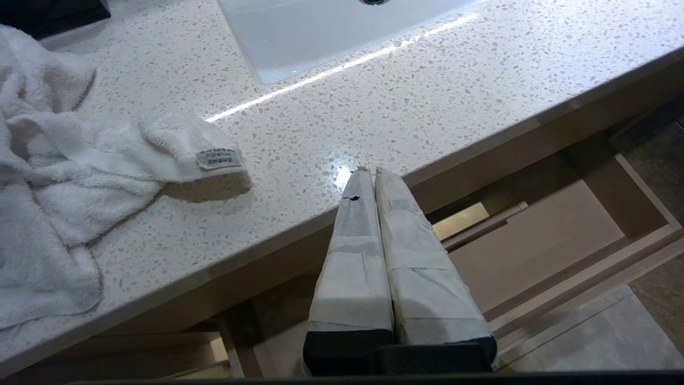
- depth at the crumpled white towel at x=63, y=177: 24.9 centimetres
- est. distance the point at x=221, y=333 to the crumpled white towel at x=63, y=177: 49.0 centimetres
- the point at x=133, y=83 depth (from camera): 30.4 centimetres
